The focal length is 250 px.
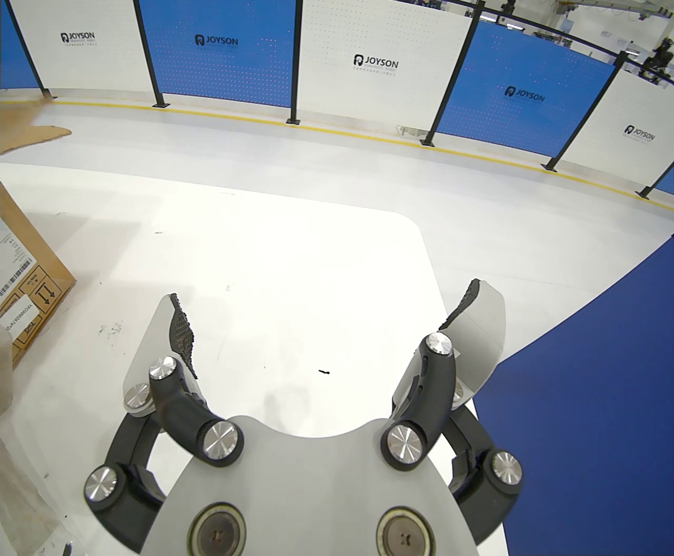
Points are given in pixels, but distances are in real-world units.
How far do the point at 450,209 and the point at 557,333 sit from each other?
4.641 feet

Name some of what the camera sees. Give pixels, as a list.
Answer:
- box [31,274]

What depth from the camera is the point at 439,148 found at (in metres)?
2.54

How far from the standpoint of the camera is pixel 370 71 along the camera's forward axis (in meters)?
2.18

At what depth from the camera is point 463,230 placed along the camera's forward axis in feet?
5.41

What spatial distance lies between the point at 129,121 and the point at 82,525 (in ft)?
9.49

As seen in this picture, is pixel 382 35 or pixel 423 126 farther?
pixel 423 126

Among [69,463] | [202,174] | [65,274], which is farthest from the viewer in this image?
[202,174]

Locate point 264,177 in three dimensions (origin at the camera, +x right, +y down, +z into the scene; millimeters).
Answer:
(-427, -653, 1765)

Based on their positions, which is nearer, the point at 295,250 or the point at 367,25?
the point at 295,250

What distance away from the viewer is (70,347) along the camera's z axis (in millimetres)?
262

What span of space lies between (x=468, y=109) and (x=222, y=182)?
2394 mm

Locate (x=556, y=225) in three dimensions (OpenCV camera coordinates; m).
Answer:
(1.847, -0.362, 1.891)

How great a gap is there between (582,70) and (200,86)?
3.58 metres

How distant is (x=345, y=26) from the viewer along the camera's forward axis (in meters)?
1.97

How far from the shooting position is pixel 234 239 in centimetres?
39.7

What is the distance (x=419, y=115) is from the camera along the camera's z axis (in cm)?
240.3

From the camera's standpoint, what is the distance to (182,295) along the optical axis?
1.059 ft
